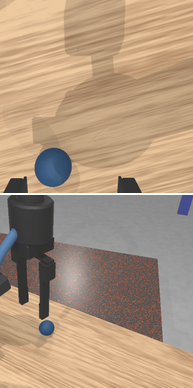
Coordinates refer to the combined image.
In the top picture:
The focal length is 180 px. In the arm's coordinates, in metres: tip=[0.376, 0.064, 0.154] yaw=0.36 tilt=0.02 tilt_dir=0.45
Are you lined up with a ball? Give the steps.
Ball: at (53, 167)
Going straight down, the gripper lands at: (71, 138)
Gap right in the image ~ -0.015 m
Gap up in the image ~ -0.011 m
Image right, in the arm's axes = (cos(yaw), sin(yaw)) = (cos(0.36), sin(0.36)) = (0.936, 0.352)
Image up, in the arm's axes = (-sin(yaw), cos(yaw)) = (-0.352, 0.936)
Move = gap right * image right + gap up * image up = -0.015 * (0.936, 0.352) + (-0.011) * (-0.352, 0.936) = (-0.010, -0.016) m
Goal = tip + move = (0.376, 0.064) + (-0.010, -0.016) = (0.366, 0.048) m
Length of the move = sqrt((-0.010)**2 + (-0.016)**2) = 0.019 m
Lined up (within 0.02 m)? 0.019 < 0.02, so yes
